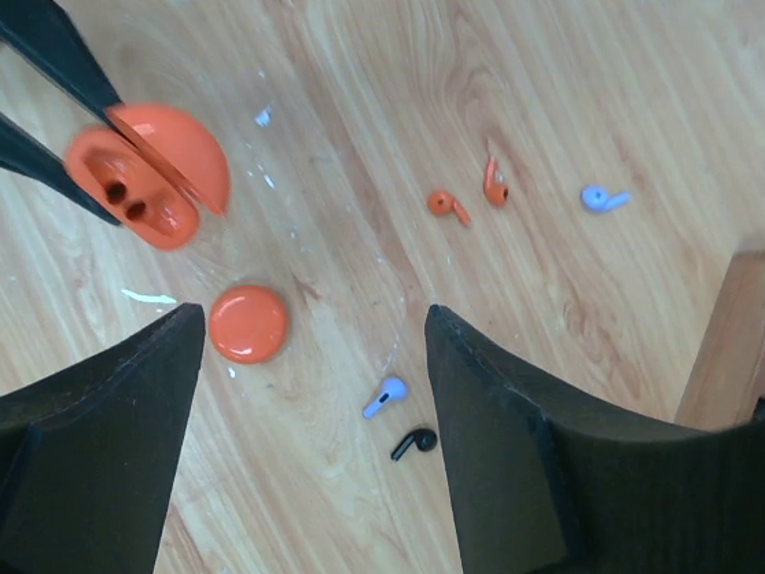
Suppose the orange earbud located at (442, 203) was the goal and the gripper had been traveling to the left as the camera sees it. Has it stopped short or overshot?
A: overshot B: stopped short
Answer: A
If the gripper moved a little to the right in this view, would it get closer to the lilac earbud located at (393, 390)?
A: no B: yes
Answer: B
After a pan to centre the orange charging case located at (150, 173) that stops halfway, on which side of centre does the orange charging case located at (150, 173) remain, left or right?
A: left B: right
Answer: A
